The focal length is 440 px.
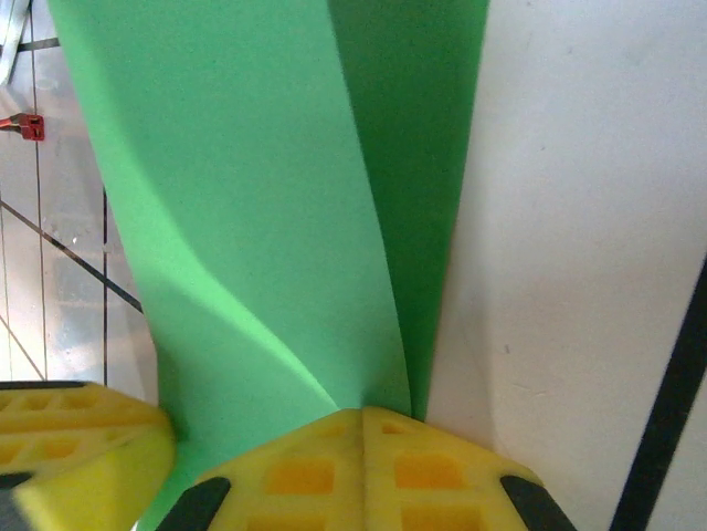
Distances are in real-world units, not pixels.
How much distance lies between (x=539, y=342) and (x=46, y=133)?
0.860 ft

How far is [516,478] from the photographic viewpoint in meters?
0.062

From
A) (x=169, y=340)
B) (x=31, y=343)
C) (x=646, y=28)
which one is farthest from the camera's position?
(x=31, y=343)

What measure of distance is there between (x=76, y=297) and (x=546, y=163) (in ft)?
0.767

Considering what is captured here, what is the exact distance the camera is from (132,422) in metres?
0.135

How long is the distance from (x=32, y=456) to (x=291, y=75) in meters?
0.116

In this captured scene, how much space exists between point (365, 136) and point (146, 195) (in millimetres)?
92

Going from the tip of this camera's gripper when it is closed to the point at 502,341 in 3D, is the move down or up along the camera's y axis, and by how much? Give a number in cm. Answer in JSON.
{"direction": "up", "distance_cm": 2.2}

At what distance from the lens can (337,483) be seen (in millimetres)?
63

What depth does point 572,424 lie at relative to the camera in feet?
0.220

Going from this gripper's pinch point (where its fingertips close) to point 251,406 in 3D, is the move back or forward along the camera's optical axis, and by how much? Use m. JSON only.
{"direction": "forward", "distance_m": 0.030}

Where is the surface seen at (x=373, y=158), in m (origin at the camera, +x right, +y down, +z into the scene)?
(0.004, -0.021, 0.082)

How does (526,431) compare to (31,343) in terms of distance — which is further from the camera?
(31,343)

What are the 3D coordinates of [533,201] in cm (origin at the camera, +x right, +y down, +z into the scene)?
(2.8, -1.1, 6.8)

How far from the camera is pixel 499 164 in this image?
7.1 cm

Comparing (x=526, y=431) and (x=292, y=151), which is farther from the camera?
(x=292, y=151)

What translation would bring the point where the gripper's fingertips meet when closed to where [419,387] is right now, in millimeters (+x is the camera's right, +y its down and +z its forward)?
(11, -11, -8)

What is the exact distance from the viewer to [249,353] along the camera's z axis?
11.9 centimetres

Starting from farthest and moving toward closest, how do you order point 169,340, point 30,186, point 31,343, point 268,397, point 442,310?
point 31,343, point 30,186, point 169,340, point 268,397, point 442,310

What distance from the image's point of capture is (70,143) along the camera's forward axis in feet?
0.677

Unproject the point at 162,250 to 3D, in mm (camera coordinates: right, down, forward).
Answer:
(-62, -6, 142)

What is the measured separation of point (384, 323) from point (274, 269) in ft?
0.109

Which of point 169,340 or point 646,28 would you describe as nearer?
point 646,28

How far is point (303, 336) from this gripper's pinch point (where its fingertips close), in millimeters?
25

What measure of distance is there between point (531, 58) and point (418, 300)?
44 mm

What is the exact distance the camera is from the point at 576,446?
67 mm

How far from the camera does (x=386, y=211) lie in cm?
8.3
